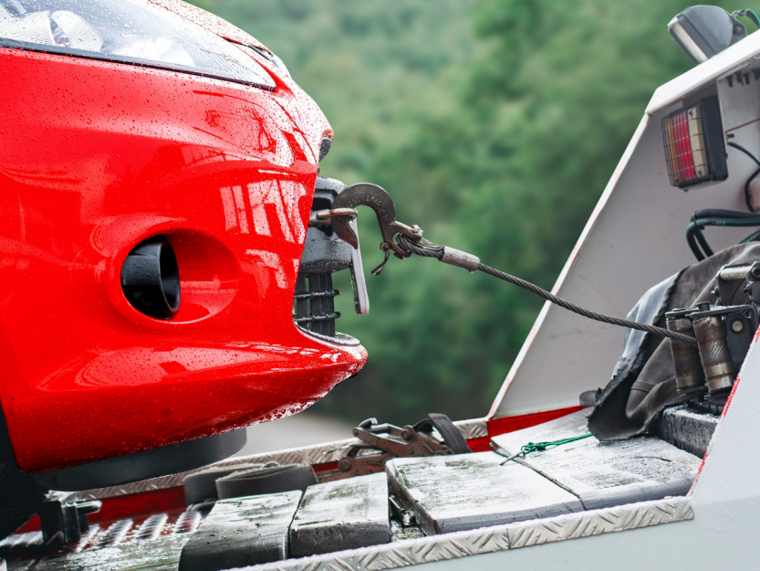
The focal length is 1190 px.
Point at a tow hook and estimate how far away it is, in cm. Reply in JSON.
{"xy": [383, 219], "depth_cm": 206.2}
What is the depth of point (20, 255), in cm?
164.5
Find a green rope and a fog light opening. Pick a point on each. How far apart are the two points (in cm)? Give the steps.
Green rope: at (543, 447), depth: about 229.8 cm
Fog light opening: at (152, 278), depth: about 170.6 cm
Offset in the image plane: about 71.9 cm
Depth offset = 229.8 - 170.6 = 59.2 cm
Distance = sqrt(offset in the image plane^2 + depth offset^2) = sqrt(71.9^2 + 59.2^2) = 93.1 cm
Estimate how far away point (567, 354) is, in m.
2.754
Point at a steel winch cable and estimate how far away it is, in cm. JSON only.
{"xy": [528, 285], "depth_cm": 211.8}
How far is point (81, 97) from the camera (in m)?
1.689
